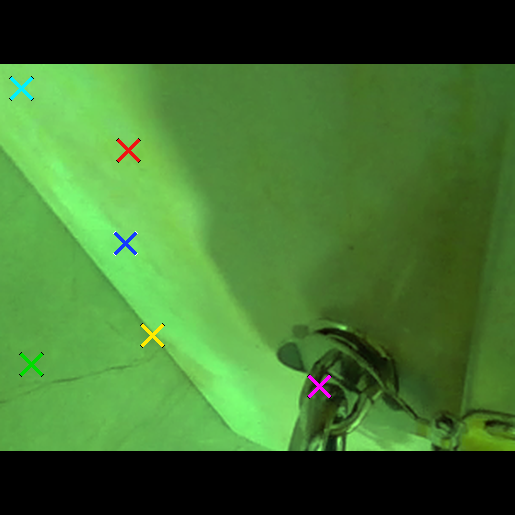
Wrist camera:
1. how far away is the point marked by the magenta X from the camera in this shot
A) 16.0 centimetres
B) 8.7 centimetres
B
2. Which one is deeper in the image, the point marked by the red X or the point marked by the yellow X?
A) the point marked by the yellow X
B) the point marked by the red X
A
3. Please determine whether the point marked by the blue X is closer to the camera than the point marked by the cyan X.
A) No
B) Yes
A
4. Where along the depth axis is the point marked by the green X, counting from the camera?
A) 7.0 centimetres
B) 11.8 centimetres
B
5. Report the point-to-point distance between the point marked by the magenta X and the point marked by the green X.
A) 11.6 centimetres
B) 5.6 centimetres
B
